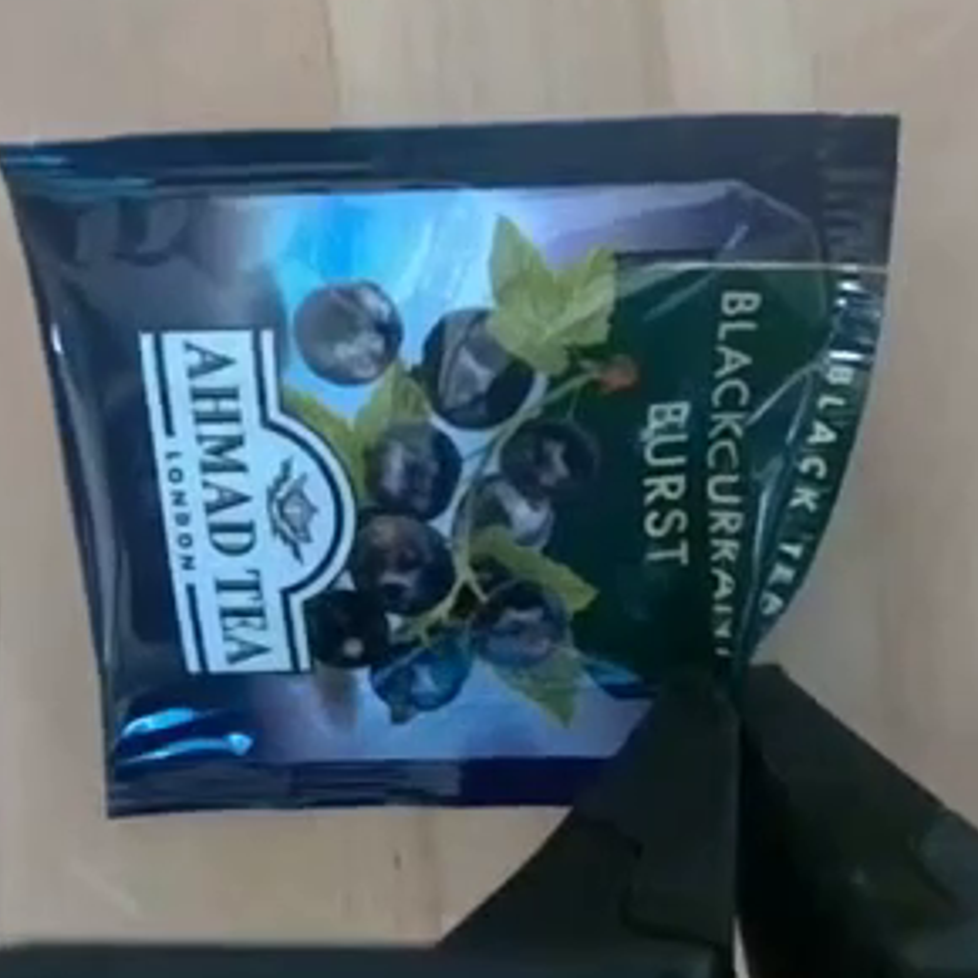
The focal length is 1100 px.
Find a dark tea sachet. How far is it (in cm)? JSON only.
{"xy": [460, 355], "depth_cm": 8.3}
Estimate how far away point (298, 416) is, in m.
0.084
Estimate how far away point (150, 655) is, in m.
0.087
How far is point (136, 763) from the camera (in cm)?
8.9
